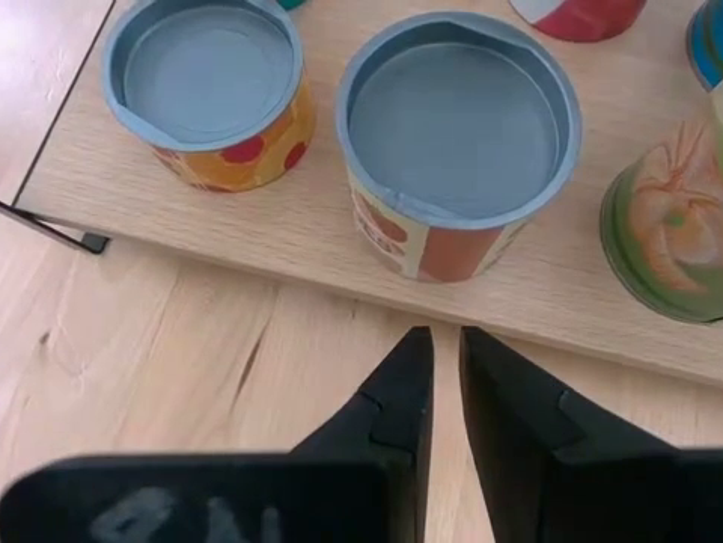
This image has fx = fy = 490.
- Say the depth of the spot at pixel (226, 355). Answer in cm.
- 21.3 cm.
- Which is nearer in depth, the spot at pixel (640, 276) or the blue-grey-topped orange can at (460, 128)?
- The blue-grey-topped orange can at (460, 128).
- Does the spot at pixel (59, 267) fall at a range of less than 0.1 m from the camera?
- No.
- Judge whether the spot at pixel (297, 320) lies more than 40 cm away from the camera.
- No.
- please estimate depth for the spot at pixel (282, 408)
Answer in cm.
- 20.6 cm.
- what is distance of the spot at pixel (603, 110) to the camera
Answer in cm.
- 18.6 cm.
